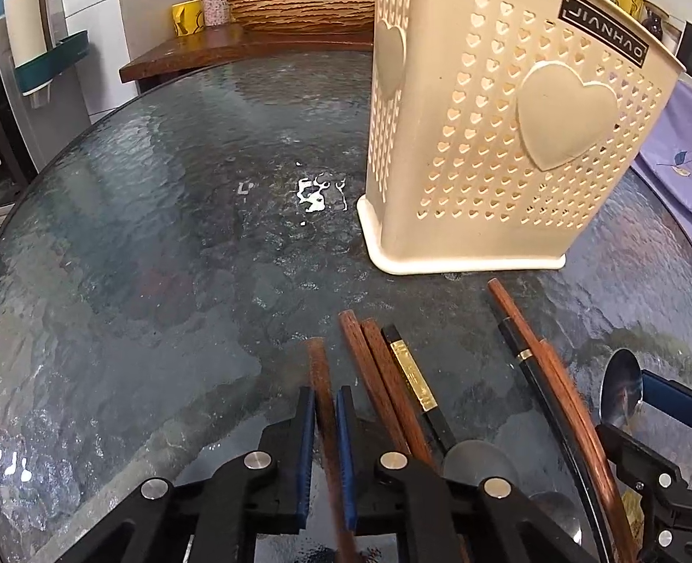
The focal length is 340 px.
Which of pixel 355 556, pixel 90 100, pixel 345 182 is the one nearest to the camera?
pixel 355 556

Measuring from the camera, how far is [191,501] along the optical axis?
0.058 m

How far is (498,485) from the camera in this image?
6.1cm

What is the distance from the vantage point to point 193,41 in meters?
0.573

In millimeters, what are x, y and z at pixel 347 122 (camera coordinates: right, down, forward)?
(2, -144, 281)

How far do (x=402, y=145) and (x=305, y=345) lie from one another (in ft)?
0.302

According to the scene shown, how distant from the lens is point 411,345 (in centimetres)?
14.8

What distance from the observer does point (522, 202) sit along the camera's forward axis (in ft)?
0.461

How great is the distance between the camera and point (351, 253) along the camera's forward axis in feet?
0.589

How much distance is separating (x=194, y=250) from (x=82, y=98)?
816mm

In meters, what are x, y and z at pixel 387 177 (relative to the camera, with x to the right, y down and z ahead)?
(0.018, -0.046, 0.142)

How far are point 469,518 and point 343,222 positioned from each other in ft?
0.541

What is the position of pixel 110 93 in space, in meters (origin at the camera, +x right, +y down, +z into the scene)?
(-0.556, -0.475, 0.571)

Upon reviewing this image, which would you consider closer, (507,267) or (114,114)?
(507,267)

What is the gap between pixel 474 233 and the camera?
0.517ft

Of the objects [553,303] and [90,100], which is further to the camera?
[90,100]

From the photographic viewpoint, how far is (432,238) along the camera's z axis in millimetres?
158

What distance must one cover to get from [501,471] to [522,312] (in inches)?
3.42

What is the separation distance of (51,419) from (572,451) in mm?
250

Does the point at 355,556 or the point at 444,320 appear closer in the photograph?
the point at 355,556

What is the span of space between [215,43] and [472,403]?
75.6 cm

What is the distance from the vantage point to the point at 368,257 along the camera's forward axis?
0.587ft

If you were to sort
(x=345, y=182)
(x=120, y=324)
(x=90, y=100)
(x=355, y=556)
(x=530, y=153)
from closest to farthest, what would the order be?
(x=355, y=556) → (x=530, y=153) → (x=120, y=324) → (x=345, y=182) → (x=90, y=100)
